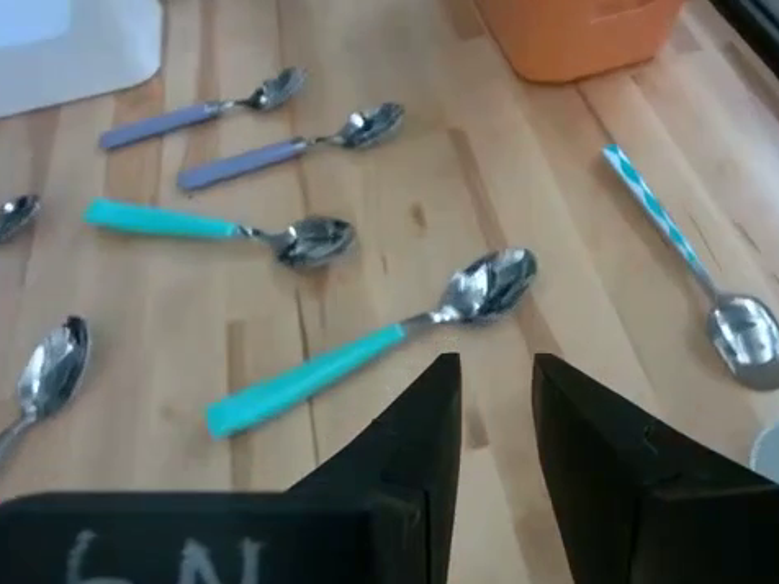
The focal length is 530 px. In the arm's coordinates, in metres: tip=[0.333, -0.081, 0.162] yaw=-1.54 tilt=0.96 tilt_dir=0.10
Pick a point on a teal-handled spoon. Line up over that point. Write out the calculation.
Teal-handled spoon: pixel (486, 287)
Where the gripper would land: (514, 531)
Gap right in the image ≈ -0.008 m
Gap up in the image ≈ 0.122 m
Image right, in the arm's axes = (cos(yaw), sin(yaw)) = (cos(-1.54), sin(-1.54)) = (0.031, -1.000)
Image up, in the arm's axes = (-sin(yaw), cos(yaw)) = (1.000, 0.031)
Move = gap right × image right + gap up × image up = -0.008 × (0.031, -1.000) + 0.122 × (1.000, 0.031) = (0.122, 0.012) m
Target = tip + move = (0.333, -0.081) + (0.122, 0.012) = (0.455, -0.069) m
Distance to move = √(0.122² + 0.012²) = 0.123 m
Lined up before the move (within 0.02 m)? 0.123 ≥ 0.02, so no
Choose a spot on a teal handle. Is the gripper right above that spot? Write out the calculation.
Teal handle: pixel (269, 398)
Where the gripper would land: (514, 531)
Gap right in the image ≈ -0.123 m
Gap up in the image ≈ 0.063 m
Image right, in the arm's axes = (cos(yaw), sin(yaw)) = (cos(-1.54), sin(-1.54)) = (0.031, -1.000)
Image up, in the arm's axes = (-sin(yaw), cos(yaw)) = (1.000, 0.031)
Move = gap right × image right + gap up × image up = -0.123 × (0.031, -1.000) + 0.063 × (1.000, 0.031) = (0.059, 0.125) m
Target = tip + move = (0.333, -0.081) + (0.059, 0.125) = (0.392, 0.044) m
Distance to move = √(0.059² + 0.125²) = 0.138 m
Lined up (within 0.02 m)? 0.138 ≥ 0.02, so no
